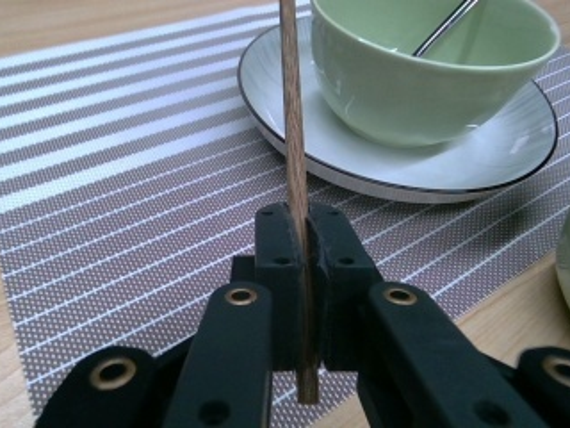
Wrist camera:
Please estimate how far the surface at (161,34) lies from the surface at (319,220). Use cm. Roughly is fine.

Around 27 centimeters.

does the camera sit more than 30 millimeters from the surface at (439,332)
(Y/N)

Y.

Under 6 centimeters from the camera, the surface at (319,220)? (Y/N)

N.

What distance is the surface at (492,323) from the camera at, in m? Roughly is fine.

Looks like 0.17 meters.

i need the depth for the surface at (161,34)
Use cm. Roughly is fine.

Its depth is about 30 centimeters.

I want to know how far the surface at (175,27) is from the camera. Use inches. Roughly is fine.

About 12 inches from the camera.

